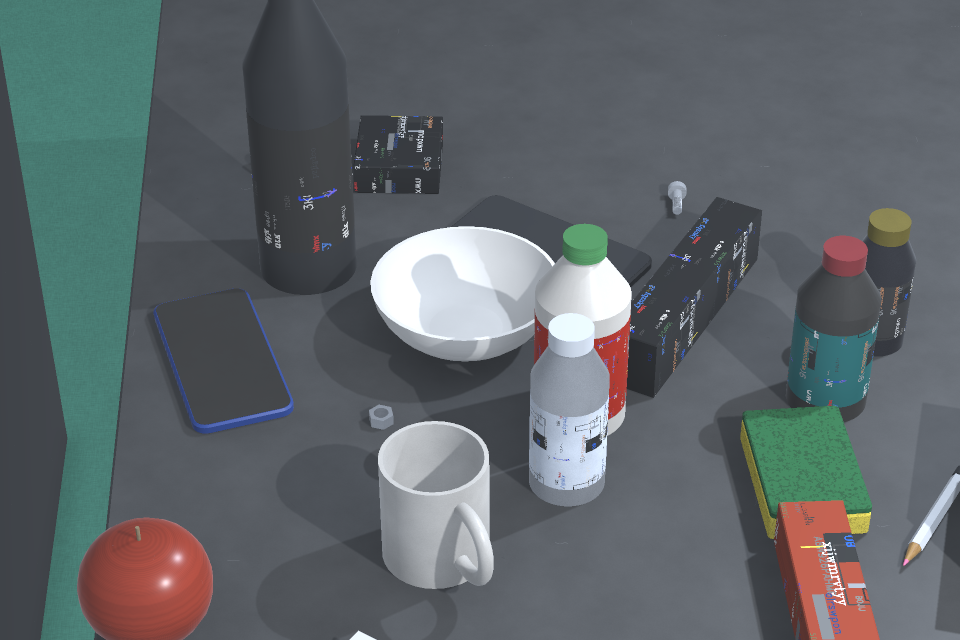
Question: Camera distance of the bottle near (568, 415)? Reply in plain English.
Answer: The range from the camera to the bottle near (568, 415) is 4.4 ft.

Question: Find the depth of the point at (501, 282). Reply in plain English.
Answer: Looking through the camera, the point at (501, 282) is about 5.1 ft away.

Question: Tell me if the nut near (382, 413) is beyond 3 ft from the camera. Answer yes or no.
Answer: Yes.

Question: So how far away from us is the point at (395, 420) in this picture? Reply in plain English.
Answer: Seen from the camera, the point at (395, 420) lies at a depth of 4.8 ft.

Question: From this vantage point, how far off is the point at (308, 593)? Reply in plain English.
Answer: The distance between the lens and the point at (308, 593) is 4.3 ft.

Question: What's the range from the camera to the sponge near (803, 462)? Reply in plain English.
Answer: Measured from the camera, the sponge near (803, 462) is 4.5 ft away.

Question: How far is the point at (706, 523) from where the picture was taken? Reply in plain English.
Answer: From where the picture was taken, the point at (706, 523) is about 4.5 ft away.

